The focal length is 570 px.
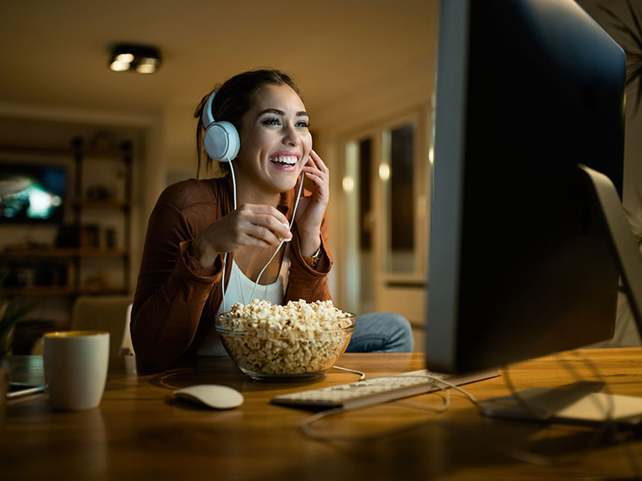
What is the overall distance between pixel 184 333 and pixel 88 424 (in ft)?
1.34

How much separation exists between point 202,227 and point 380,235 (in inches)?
169

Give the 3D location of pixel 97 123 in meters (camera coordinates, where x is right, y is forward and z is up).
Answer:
(-2.44, 6.25, 1.28)

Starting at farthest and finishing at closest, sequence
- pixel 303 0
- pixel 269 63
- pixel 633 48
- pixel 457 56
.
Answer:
1. pixel 269 63
2. pixel 303 0
3. pixel 633 48
4. pixel 457 56

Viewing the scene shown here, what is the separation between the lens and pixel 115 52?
421cm

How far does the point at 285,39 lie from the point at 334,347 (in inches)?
143

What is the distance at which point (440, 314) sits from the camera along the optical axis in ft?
1.69

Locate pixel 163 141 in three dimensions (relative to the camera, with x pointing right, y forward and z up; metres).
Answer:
(-1.64, 5.95, 1.03)

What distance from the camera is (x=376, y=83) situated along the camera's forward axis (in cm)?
514

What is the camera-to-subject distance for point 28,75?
4.96 meters

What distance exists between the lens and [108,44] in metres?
4.19

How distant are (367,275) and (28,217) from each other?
3658 mm

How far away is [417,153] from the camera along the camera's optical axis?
4907mm

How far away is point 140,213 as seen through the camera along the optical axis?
6.67 metres

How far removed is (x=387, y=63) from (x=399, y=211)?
51.9 inches

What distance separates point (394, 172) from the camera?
529 centimetres

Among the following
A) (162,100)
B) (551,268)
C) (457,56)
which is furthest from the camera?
(162,100)

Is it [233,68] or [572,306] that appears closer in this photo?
[572,306]

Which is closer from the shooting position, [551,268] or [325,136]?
[551,268]

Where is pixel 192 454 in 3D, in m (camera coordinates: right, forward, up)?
(-0.11, 0.51, -0.19)

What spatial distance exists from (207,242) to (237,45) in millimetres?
3560

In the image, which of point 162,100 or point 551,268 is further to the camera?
point 162,100

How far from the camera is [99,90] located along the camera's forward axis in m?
5.37
